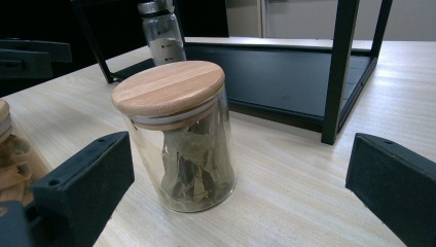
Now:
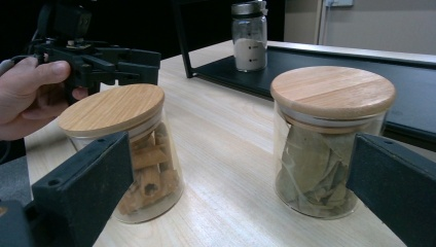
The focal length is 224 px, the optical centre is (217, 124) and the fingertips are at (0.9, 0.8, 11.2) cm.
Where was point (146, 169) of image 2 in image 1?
[2, 191]
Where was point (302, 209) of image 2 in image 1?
[174, 206]
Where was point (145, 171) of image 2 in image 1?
[1, 193]
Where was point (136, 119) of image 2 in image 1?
out of view
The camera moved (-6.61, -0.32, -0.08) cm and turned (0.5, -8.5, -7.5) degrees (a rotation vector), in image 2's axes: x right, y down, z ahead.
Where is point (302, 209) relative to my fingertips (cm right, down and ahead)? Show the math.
Match in image 1: (174, 206)
Lens distortion: small
With the camera's turn undone = (174, 206) rotated by (-0.5, 8.5, 7.5) degrees = (197, 202)
Disparity in x = 197 - 302 = -105 px
Pixels from centre = 197 - 217 = -20 px
Depth = (focal length * move right - pixels from centre * move ahead) / disparity = (224 * (-6.61) - (-20) * (-0.08)) / (-105) = (-1480.64 - 1.6) / (-105) = -1482.24 / (-105) = 14.1 cm
Right of the camera = (x - centre x) * depth / focal length = (302 - 217) * 14.1 / 224 = 5.4 cm
Down from the camera = (y - centre y) * depth / focal length = (209 - 124) * 14.1 / 224 = 5.4 cm
From the fingertips = (right, down, depth) - fingertips = (5.4, 5.4, 14.1) - (0.9, 0.8, 11.2) = (4.5, 4.6, 2.9) cm
Would closing now pinch that exact spot? no
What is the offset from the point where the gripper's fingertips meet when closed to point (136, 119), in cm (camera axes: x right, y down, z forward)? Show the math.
Match in image 1: out of view, so can't triangulate
Estimated depth ~ 11.9 cm
Right of the camera = (x - centre x) * depth / focal length = (136 - 217) * 11.9 / 224 = -4.3 cm
Down from the camera = (y - centre y) * depth / focal length = (119 - 124) * 11.9 / 224 = -0.3 cm
From the fingertips = (right, down, depth) - fingertips = (-4.3, -0.3, 11.9) - (0.9, 0.8, 11.2) = (-5.2, -1.1, 0.7) cm
Would closing now pinch that exact spot? no
